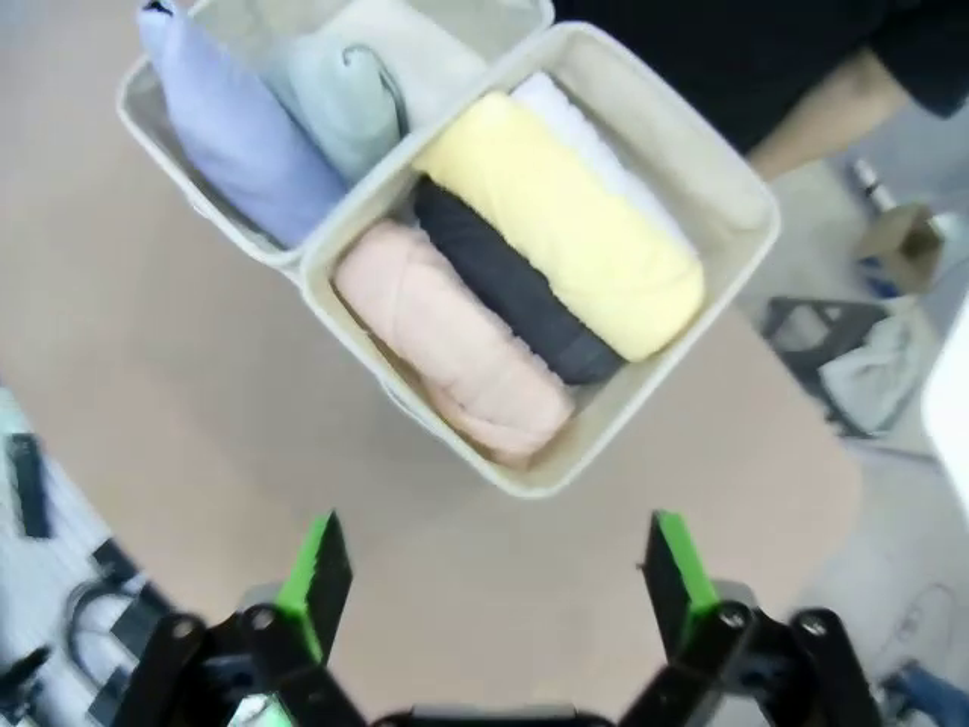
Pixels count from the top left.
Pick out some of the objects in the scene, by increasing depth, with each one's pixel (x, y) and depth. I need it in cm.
1. blue folded cloth: [341, 93]; 28.7 cm
2. blue folded cloth: [232, 127]; 33.7 cm
3. yellow rolled cloth: [613, 267]; 34.6 cm
4. white storage box: [249, 29]; 38.0 cm
5. white storage box: [732, 218]; 38.6 cm
6. pink rolled cloth: [483, 379]; 39.7 cm
7. black rolled cloth: [504, 282]; 40.6 cm
8. cardboard box: [900, 255]; 127.8 cm

